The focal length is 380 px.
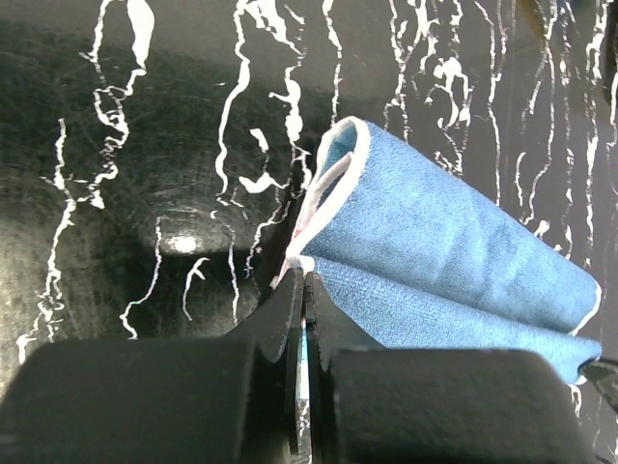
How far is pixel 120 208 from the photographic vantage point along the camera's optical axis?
147 millimetres

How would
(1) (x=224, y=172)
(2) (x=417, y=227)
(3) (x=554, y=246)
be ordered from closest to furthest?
(1) (x=224, y=172) < (2) (x=417, y=227) < (3) (x=554, y=246)

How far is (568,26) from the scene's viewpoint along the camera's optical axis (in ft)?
0.990

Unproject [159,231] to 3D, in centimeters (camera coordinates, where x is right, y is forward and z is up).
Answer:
(-6.2, 15.4, 0.2)

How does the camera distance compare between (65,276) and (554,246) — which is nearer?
(65,276)

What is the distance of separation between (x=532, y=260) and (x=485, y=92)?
4.60 inches

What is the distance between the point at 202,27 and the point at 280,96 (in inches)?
1.71

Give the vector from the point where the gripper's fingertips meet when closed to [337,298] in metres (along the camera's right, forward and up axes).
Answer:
(0.013, 0.006, -0.006)

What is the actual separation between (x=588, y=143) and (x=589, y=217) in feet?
0.218

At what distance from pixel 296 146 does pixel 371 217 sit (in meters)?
0.050

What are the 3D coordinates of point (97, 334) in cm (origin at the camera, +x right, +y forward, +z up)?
(-8.3, 14.5, -3.9)

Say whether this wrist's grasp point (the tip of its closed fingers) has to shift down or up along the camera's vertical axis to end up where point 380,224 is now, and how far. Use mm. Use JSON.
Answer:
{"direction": "up", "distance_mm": 24}

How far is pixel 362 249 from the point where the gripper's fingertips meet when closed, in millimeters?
41

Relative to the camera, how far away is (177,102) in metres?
0.155

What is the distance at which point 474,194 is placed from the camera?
0.697ft

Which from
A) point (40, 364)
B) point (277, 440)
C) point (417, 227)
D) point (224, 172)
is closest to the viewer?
point (40, 364)

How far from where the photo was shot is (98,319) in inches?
5.70

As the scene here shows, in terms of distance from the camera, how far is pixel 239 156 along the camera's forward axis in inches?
6.69

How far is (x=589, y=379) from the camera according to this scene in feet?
0.869

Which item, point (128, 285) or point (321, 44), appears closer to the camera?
point (128, 285)

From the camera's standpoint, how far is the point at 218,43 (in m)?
0.162

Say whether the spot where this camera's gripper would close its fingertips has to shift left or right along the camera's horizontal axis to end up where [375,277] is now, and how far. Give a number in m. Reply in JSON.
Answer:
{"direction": "right", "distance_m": 0.030}

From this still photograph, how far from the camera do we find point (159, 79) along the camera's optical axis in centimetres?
15.1

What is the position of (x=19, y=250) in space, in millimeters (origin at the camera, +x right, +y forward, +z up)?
(-102, 131, -5)

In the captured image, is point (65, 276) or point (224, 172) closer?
point (65, 276)

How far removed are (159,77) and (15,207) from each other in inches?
2.81

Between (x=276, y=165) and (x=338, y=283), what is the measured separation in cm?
6.5
